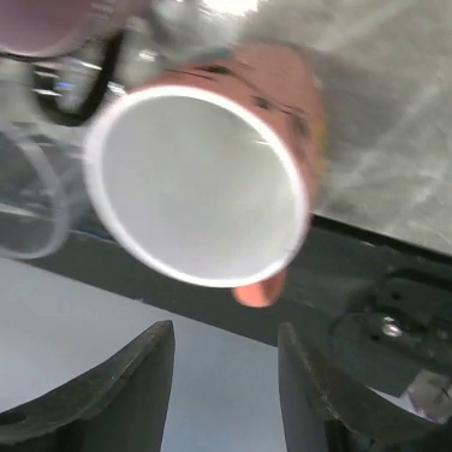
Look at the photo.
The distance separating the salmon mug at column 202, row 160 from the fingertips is 8 cm.
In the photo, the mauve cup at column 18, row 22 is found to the left of the gripper.
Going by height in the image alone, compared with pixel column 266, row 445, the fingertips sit higher.
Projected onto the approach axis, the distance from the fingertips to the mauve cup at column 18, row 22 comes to 10 cm.
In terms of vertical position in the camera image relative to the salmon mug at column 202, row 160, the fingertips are further down.
